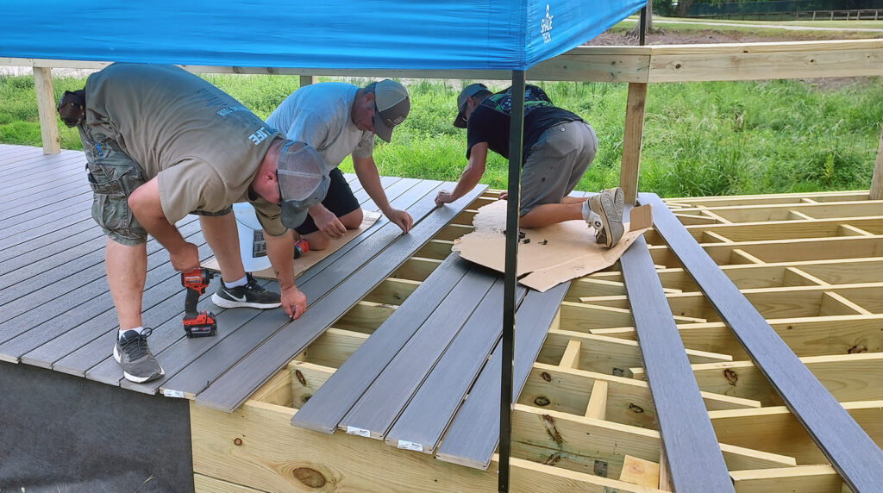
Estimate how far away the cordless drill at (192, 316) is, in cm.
250.0
